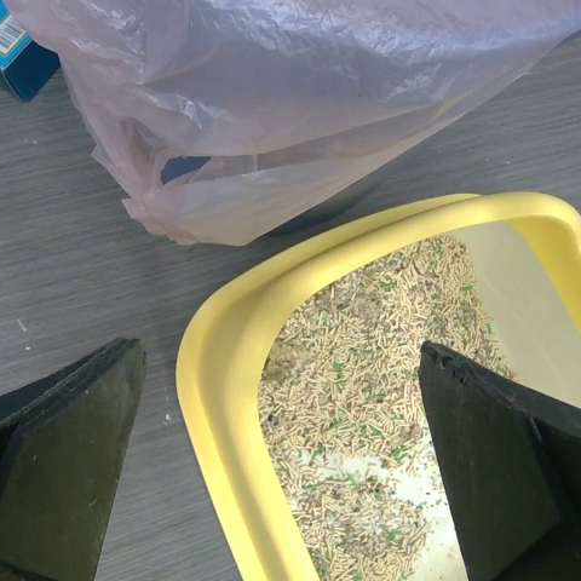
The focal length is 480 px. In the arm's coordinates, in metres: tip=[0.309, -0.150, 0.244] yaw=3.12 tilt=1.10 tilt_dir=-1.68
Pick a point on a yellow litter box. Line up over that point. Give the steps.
Yellow litter box: at (552, 303)
Going straight down, the gripper lands at: (255, 366)
Offset right in the image ≈ 0.225 m
Offset up in the image ≈ 0.051 m
Image right, in the arm's axes = (cos(yaw), sin(yaw)) = (cos(3.12), sin(3.12)) = (-1.000, 0.022)
Image up, in the arm's axes = (-sin(yaw), cos(yaw)) = (-0.022, -1.000)
Move = offset right * image right + offset up * image up = 0.225 * (-1.000, 0.022) + 0.051 * (-0.022, -1.000) = (-0.226, -0.046) m
Target = tip + move = (0.309, -0.150) + (-0.226, -0.046) = (0.083, -0.196) m
Length of the move = sqrt((-0.226)^2 + (-0.046)^2) = 0.231 m
Lined up already (within 0.02 m)? 0.231 >= 0.02, so no
